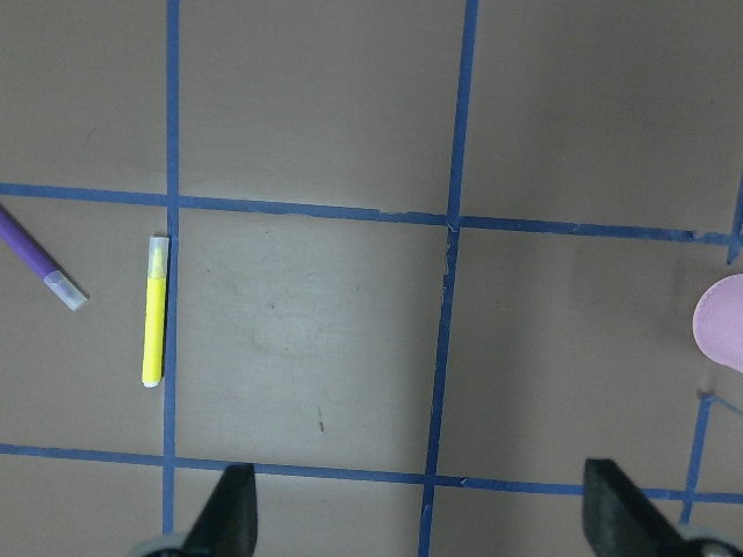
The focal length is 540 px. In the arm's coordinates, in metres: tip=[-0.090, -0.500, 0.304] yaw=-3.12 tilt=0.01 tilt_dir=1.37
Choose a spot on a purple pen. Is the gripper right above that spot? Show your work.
Purple pen: at (14, 234)
Where the gripper would land: (392, 303)
Gap right in the picture ~ -0.323 m
Gap up in the picture ~ 0.067 m
Picture right, in the arm's axes = (cos(yaw), sin(yaw)) = (cos(-3.12), sin(-3.12)) = (-1.000, -0.022)
Picture up, in the arm's axes = (-sin(yaw), cos(yaw)) = (0.022, -1.000)
Move = gap right * picture right + gap up * picture up = -0.323 * (-1.000, -0.022) + 0.067 * (0.022, -1.000) = (0.324, -0.060) m
New position = tip + move = (-0.090, -0.500) + (0.324, -0.060) = (0.234, -0.560) m
Distance to move = sqrt(0.324**2 + (-0.060)**2) = 0.330 m
Lined up (within 0.02 m)? 0.330 >= 0.02, so no
